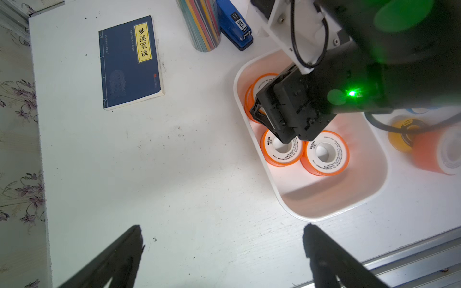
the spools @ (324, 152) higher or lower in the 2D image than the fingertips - Higher.
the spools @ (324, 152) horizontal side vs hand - Right.
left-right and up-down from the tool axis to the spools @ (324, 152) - 17.0 cm to the right / 5.6 cm down.
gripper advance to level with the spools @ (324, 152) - 18.5 cm.
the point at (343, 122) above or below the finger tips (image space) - Above.
